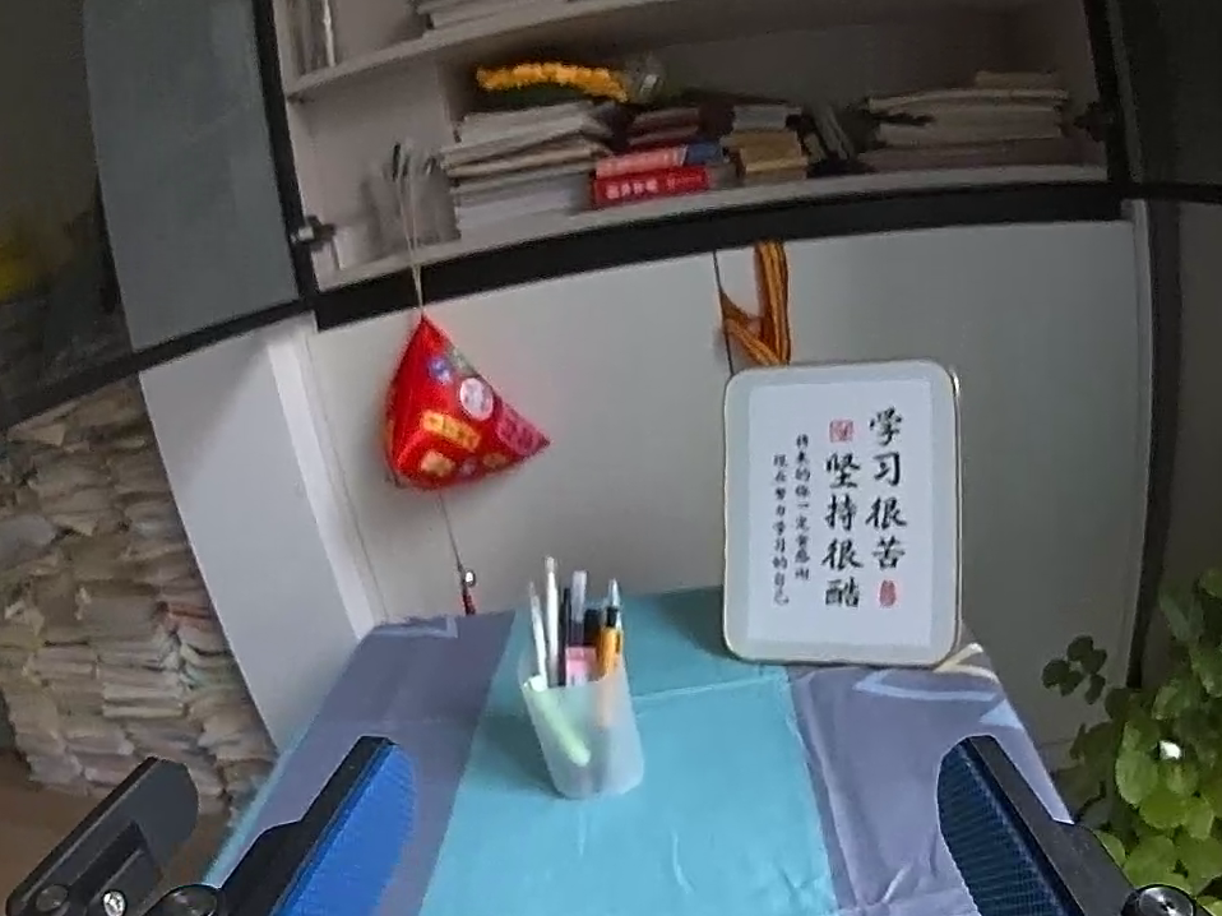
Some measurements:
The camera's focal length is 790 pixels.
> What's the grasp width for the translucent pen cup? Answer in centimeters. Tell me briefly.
About 6.5 centimetres.
